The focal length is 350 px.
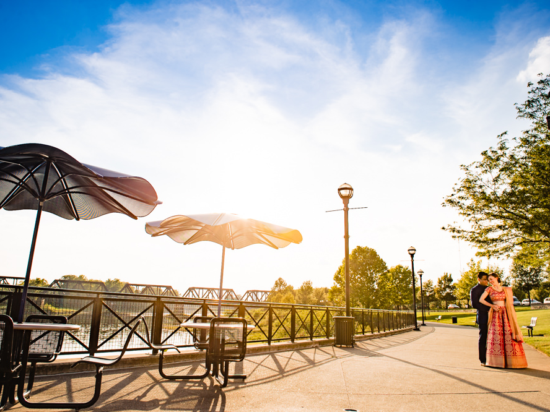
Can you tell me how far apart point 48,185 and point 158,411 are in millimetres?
3536

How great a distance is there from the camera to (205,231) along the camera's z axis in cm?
713

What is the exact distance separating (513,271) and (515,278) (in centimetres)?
578

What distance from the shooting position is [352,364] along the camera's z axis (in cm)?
735

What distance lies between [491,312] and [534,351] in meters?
4.85

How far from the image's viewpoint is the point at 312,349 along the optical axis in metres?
9.91

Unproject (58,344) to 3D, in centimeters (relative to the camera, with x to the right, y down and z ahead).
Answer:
(-262, 168, 420)

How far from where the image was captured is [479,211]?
54.6 ft

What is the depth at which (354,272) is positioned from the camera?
39.8 metres

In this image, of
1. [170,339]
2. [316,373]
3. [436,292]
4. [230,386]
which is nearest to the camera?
[230,386]

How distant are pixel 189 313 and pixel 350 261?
34005 mm

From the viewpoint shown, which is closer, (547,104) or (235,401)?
(235,401)

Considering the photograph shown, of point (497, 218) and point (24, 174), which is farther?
point (497, 218)

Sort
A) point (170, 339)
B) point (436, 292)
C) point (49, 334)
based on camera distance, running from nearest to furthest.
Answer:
point (49, 334) < point (170, 339) < point (436, 292)

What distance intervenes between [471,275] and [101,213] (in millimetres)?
53999

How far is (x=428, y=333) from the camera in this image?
20.5 m

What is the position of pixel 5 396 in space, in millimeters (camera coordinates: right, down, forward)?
(-2697, 1905, 3463)

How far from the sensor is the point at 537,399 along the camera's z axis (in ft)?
15.4

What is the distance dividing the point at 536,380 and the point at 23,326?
746cm

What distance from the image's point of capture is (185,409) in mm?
3932

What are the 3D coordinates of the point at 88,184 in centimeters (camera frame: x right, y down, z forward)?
(-255, -29, 476)

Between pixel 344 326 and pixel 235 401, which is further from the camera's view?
pixel 344 326

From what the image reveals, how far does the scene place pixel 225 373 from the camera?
198 inches
